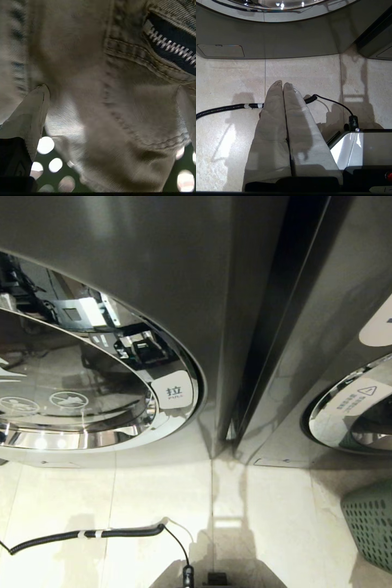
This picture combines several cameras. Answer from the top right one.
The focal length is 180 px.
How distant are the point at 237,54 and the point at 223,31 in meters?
0.18

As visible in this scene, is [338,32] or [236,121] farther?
[236,121]

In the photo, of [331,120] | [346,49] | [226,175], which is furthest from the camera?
[346,49]

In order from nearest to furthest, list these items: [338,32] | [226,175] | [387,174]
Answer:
[387,174] < [338,32] < [226,175]

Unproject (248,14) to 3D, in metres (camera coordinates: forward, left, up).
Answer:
(0.434, 0.113, 0.208)

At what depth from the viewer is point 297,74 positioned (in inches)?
31.08

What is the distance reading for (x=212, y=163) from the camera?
2.186 ft

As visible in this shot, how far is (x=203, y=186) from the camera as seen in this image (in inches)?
25.38

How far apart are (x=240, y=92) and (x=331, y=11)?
457mm

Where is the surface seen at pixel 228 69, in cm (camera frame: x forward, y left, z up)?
(74.1, 28.4, 12.2)

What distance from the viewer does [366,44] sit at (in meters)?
0.77

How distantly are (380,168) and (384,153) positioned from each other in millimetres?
42

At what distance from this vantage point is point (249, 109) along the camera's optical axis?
728 millimetres

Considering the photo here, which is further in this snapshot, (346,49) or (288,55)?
(346,49)

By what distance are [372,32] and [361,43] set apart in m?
0.09

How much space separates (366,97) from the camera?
82.1 centimetres

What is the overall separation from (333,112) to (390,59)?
34.2 centimetres

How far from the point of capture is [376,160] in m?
0.54

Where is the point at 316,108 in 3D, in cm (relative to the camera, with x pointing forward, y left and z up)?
(77.7, -9.0, -4.2)

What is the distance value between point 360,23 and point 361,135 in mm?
335

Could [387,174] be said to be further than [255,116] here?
No

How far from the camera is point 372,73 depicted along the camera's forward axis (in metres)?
0.84

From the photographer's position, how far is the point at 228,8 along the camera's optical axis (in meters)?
0.40
